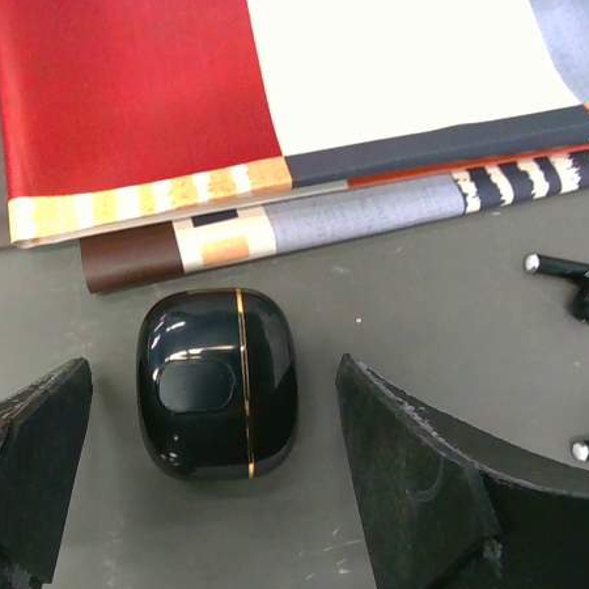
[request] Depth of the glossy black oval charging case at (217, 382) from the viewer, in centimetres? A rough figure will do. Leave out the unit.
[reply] 14
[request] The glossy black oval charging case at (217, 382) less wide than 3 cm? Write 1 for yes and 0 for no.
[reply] 0
